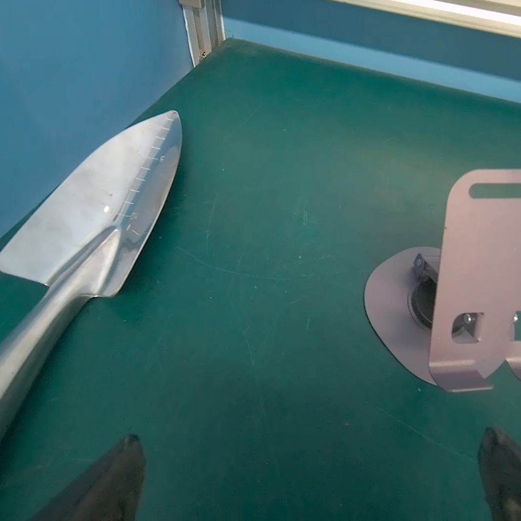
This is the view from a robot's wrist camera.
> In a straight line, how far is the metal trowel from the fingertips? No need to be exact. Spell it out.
Seventeen centimetres.
